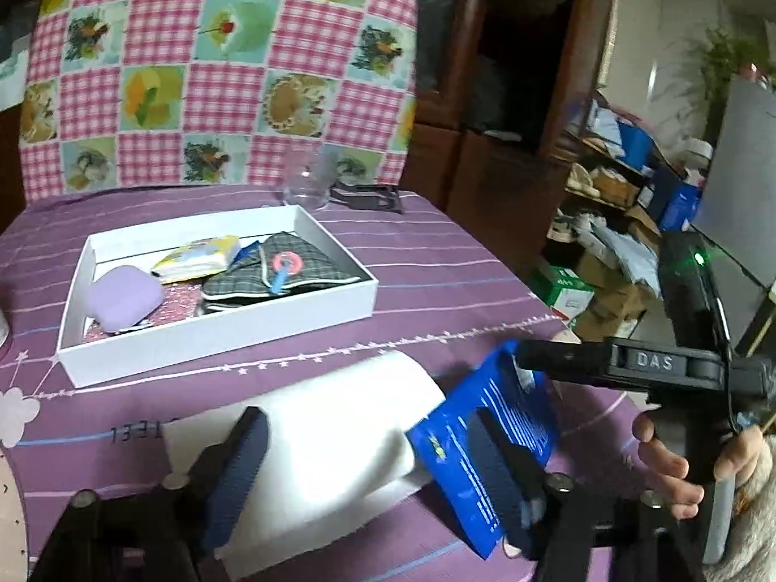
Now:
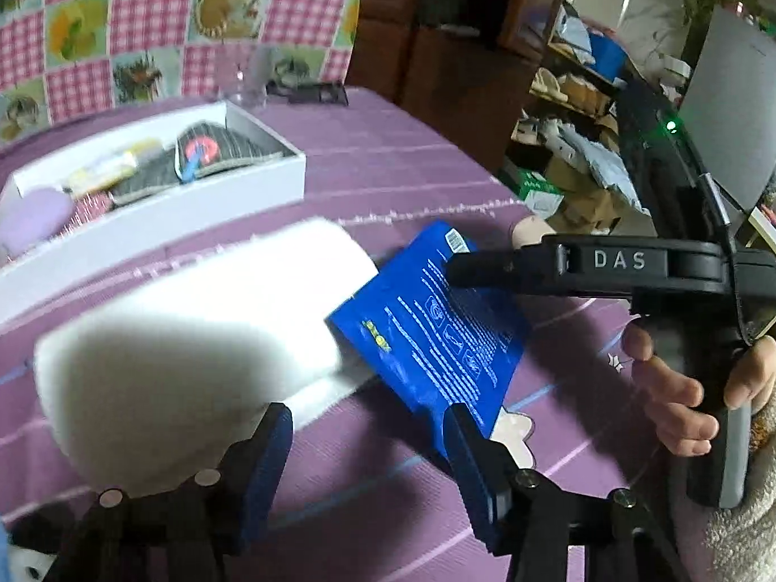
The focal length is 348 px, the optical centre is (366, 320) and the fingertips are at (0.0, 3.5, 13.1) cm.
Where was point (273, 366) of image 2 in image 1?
[366, 471]
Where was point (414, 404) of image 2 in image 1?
[457, 500]
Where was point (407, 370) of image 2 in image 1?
[455, 474]
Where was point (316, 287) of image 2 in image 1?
[392, 405]
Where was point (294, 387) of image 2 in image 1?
[376, 486]
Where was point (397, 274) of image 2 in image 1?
[460, 397]
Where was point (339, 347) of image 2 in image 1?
[409, 456]
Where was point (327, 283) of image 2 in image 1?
[402, 405]
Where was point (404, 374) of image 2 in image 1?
[453, 477]
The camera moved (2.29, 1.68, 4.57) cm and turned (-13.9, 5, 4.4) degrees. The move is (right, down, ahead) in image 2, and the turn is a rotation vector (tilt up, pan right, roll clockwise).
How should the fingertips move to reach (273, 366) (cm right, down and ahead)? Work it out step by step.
Same point in image 1: (366, 471)
Lens distortion: small
Without the rotation = (366, 471) rotated by (13.9, -5, -4.4) degrees = (344, 380)
Parallax in x = 344 - 273 = 71 px
Pixels from centre = 344 - 366 = -22 px
Depth = (focal length * move right - pixels from centre * move ahead) / parallax = (348 * 2.29 - (-22) * 4.57) / 71 = (796.92 - (-100.54)) / 71 = 897.46 / 71 = 12.6 cm
Right of the camera = (x - centre x) * depth / focal length = (273 - 366) * 12.6 / 348 = -3.4 cm
Down from the camera = (y - centre y) * depth / focal length = (366 - 320) * 12.6 / 348 = 1.7 cm
From the fingertips = (right, down, depth) - fingertips = (-3.4, 1.7, 12.6) - (0.0, 3.5, 13.1) = (-3.4, -1.8, -0.5) cm
Would closing now pinch that exact spot? maybe
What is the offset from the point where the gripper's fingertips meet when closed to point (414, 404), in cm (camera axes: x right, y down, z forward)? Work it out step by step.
Same point in image 1: (457, 500)
Lens distortion: too large to triangulate
Depth ~ 13.4 cm
Right of the camera = (x - centre x) * depth / focal length = (414 - 366) * 13.4 / 348 = 1.8 cm
Down from the camera = (y - centre y) * depth / focal length = (404 - 320) * 13.4 / 348 = 3.2 cm
From the fingertips = (right, down, depth) - fingertips = (1.8, 3.2, 13.4) - (0.0, 3.5, 13.1) = (1.8, -0.3, 0.3) cm
Would closing now pinch that exact spot? yes
